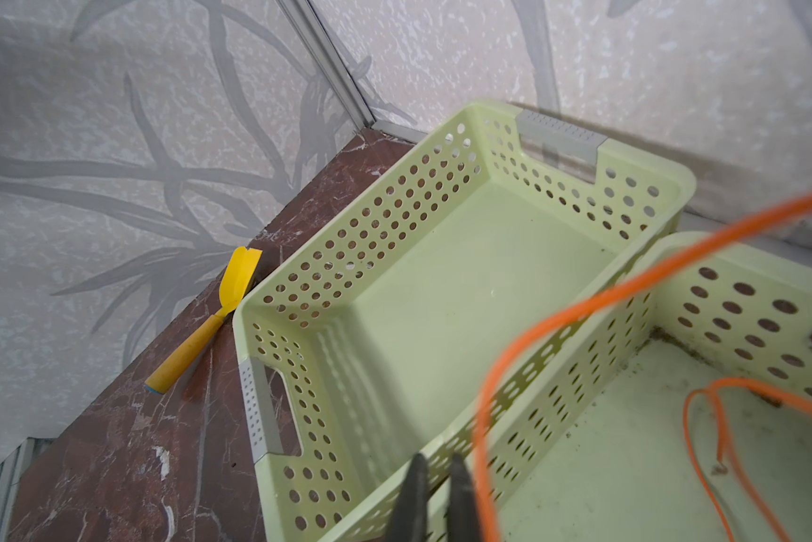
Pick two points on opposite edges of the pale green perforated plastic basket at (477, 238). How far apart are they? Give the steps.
True size: about 29.7 cm
Opposite edges: (258, 483), (581, 129)
Apparent size = sqrt((581 - 258)^2 + (483 - 129)^2) = 479 px
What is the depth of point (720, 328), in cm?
17.5
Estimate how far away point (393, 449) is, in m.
0.25
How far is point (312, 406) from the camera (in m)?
0.27
